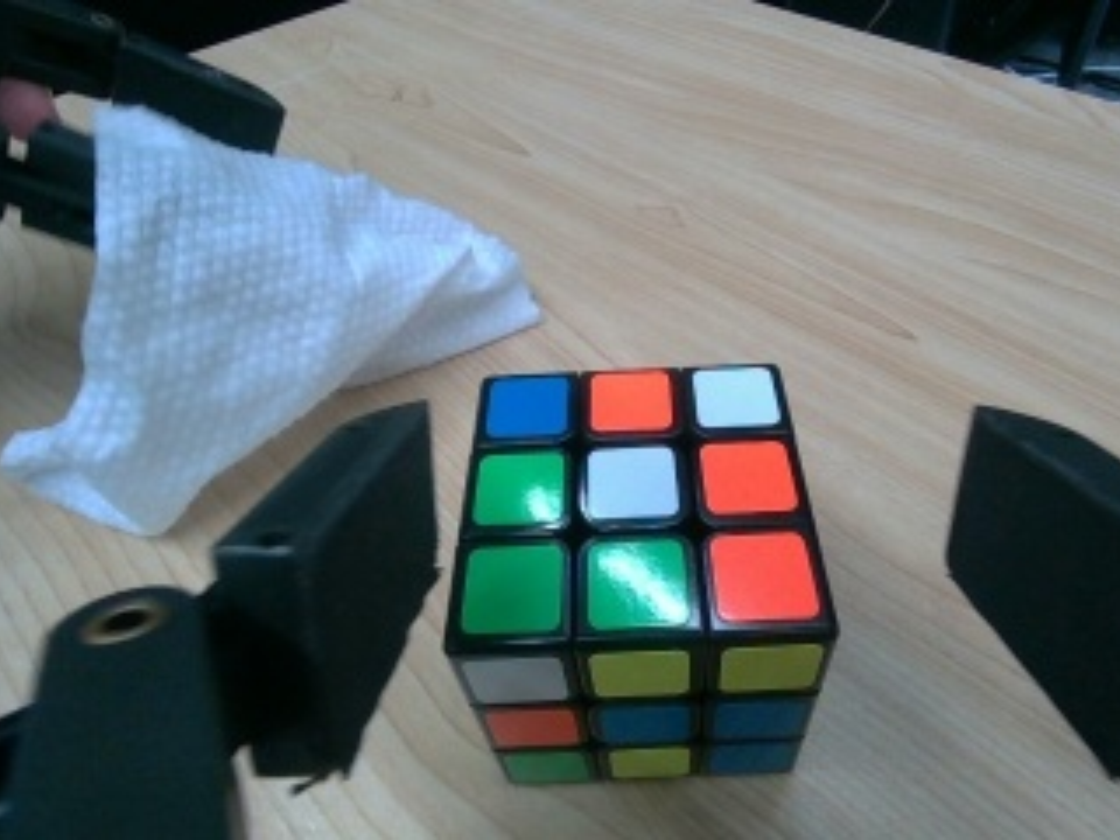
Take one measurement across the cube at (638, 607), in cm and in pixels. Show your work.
Physical size ~ 7.5 cm
Edge pixels: (629, 368), (646, 777)
Apparent size = sqrt((646 - 629)**2 + (777 - 368)**2) = 409 px
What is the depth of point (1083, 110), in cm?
31.8
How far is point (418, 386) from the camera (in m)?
0.224
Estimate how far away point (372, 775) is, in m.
0.148
